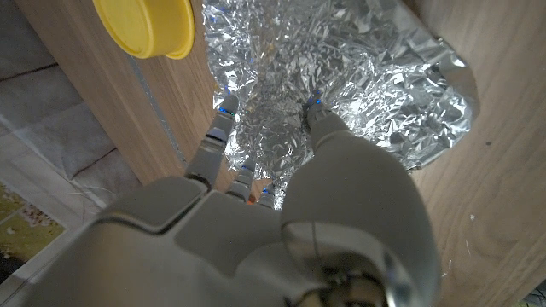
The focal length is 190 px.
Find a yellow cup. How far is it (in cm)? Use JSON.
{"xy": [145, 27], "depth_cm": 16.4}
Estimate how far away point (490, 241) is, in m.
0.172
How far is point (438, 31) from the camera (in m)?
0.117
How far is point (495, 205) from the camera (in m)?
0.154
